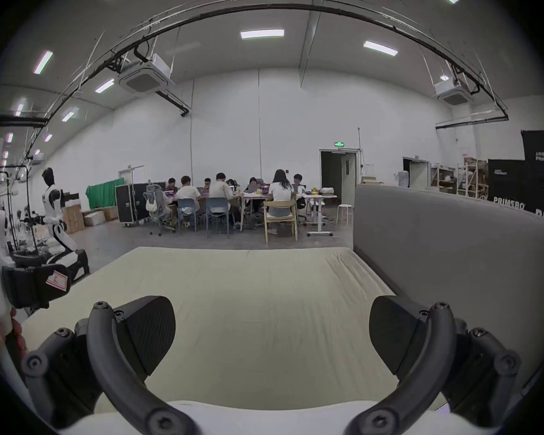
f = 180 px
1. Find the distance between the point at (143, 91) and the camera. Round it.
247 cm
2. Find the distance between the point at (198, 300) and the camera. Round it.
74 cm
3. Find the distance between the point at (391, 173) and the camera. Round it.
580 cm
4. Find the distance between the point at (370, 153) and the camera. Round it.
566 cm
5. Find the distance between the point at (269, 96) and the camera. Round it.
528 cm
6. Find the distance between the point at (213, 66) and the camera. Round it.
451 cm
